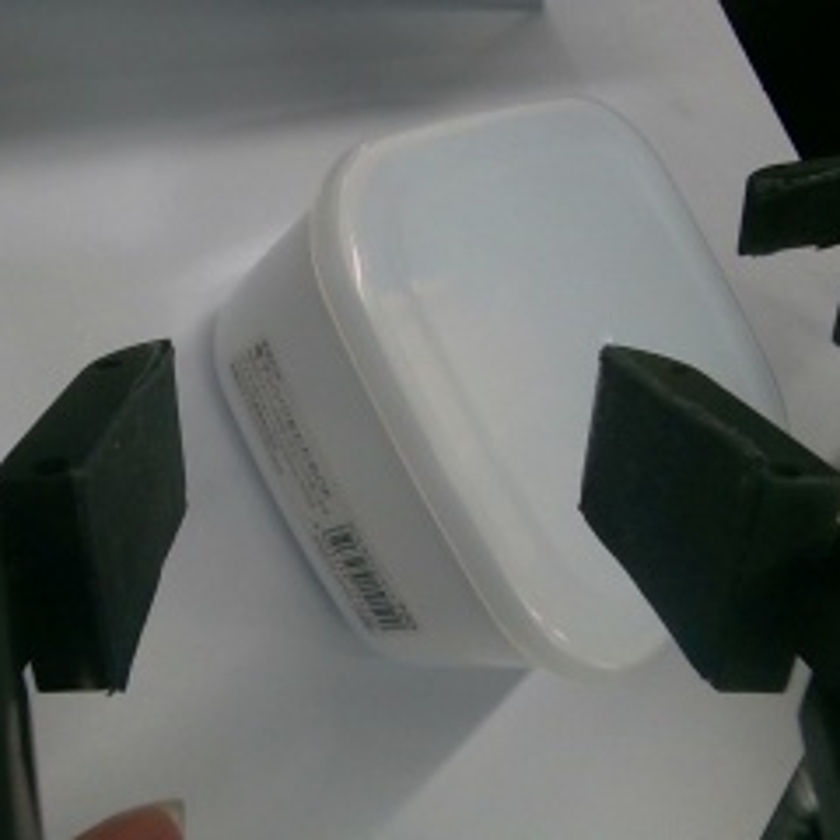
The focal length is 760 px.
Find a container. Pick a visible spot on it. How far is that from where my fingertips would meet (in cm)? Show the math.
Where the fingertips would meet: pixel (404, 463), depth ≈ 11.2 cm
Container: pixel (491, 250), depth ≈ 15.1 cm
Forward = object depth − fingertip depth = 15.1 − 11.2 = 3.9 cm
Right of the fingertips ≈ 2.1 cm
Down from the fingertips ≈ -4.0 cm
Total distance = √(forward² + right² + down²) = √(3.9² + 2.1² + (-4.0)²) = 6.0 cm
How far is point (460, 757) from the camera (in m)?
0.189
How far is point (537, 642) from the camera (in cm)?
13.5
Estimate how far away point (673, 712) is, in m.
0.240
